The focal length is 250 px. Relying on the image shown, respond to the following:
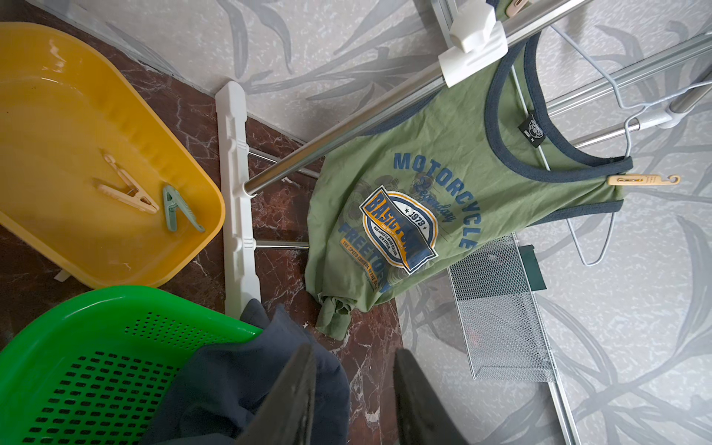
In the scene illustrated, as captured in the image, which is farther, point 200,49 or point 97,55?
point 200,49

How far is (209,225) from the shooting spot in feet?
1.10

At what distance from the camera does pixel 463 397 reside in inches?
29.04

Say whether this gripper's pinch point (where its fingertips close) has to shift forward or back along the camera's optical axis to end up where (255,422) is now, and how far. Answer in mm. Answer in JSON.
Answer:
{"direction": "back", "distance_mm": 32}

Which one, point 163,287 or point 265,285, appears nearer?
point 163,287

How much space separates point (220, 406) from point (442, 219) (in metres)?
0.40

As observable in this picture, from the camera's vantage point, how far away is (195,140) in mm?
402

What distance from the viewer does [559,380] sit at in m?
0.61

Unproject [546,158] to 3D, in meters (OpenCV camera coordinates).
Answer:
(0.289, -0.089, 0.376)

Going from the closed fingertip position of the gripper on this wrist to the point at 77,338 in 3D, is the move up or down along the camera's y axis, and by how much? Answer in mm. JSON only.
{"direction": "down", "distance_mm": 48}

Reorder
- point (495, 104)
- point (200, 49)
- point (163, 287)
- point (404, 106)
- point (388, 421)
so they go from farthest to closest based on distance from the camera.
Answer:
point (388, 421) → point (200, 49) → point (495, 104) → point (163, 287) → point (404, 106)

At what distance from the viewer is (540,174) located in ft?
1.23

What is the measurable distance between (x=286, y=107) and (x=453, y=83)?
408 millimetres

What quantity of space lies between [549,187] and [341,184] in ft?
1.11

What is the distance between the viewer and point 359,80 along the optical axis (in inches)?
20.33

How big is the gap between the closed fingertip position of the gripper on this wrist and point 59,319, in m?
0.23

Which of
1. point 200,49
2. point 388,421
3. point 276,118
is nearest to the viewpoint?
point 200,49

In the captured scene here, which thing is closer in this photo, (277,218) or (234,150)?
(234,150)

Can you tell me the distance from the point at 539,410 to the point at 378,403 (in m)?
0.42

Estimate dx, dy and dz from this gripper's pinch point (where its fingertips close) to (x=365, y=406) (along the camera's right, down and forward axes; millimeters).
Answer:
(24, 344, 473)

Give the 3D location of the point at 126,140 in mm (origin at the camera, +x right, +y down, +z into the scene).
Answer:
(-291, -96, 318)

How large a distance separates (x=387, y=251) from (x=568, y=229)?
51.7cm

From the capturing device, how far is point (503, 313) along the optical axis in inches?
25.61

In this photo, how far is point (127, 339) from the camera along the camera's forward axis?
0.27m

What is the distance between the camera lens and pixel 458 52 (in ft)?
0.69

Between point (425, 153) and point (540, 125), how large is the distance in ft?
0.54

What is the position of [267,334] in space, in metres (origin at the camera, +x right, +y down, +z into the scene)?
(-0.106, 0.129, 0.304)
